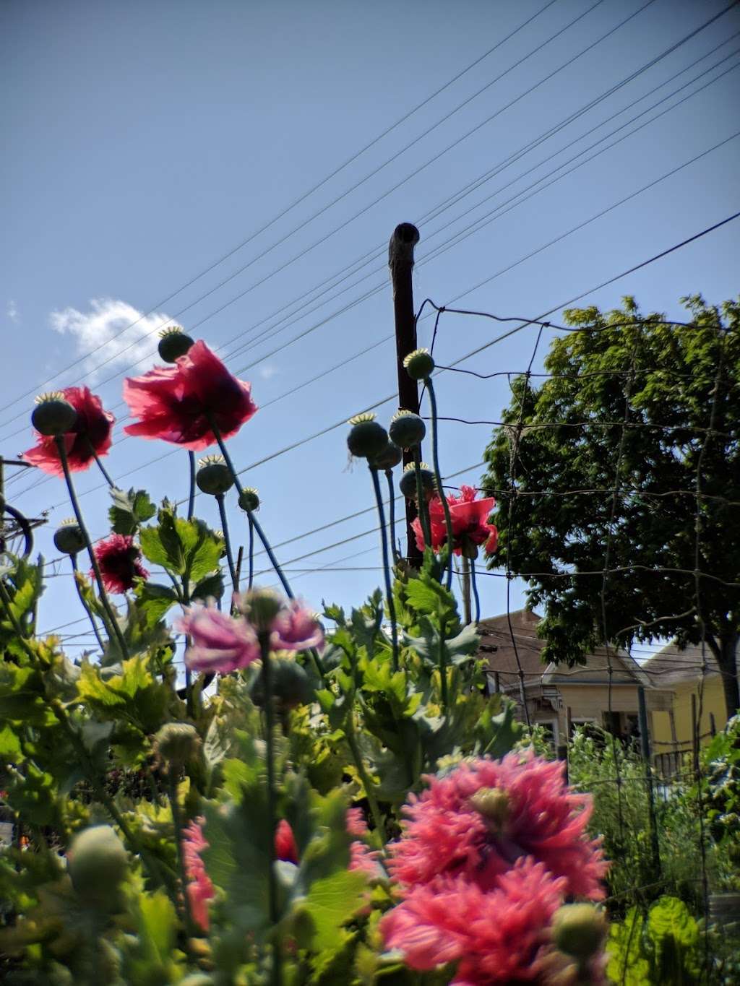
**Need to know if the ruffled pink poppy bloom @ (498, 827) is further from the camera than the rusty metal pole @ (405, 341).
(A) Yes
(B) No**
(B)

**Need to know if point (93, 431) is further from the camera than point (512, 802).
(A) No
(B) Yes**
(B)

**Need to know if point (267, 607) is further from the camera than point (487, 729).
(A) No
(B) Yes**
(A)

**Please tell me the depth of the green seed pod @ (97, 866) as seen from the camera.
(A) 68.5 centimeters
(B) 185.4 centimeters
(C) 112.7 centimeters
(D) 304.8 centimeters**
(A)

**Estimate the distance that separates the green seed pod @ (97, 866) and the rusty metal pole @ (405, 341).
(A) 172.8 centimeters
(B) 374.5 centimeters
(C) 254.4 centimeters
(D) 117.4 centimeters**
(A)

